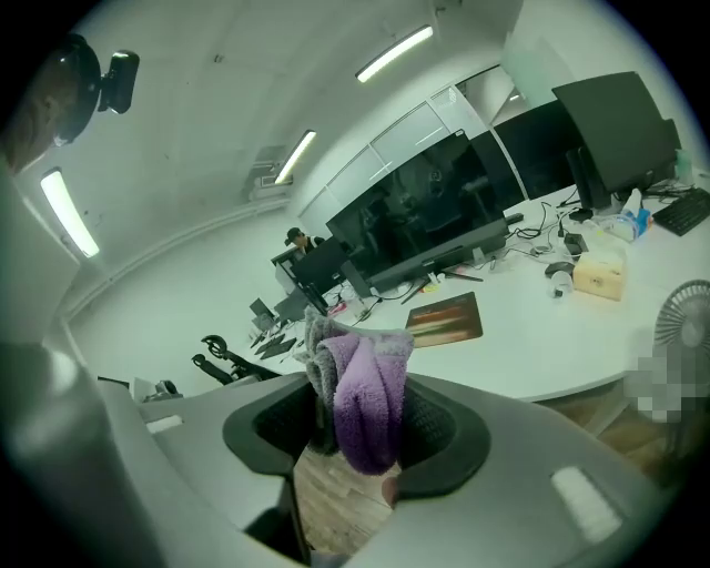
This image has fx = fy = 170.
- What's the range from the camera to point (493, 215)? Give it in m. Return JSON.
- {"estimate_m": 0.432}
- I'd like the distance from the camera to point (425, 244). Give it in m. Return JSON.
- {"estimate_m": 0.590}
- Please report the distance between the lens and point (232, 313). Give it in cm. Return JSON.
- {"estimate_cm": 258.5}
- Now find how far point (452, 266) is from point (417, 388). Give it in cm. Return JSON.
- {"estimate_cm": 73.6}
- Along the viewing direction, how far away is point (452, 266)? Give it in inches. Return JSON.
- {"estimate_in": 26.8}
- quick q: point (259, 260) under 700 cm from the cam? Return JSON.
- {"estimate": true}
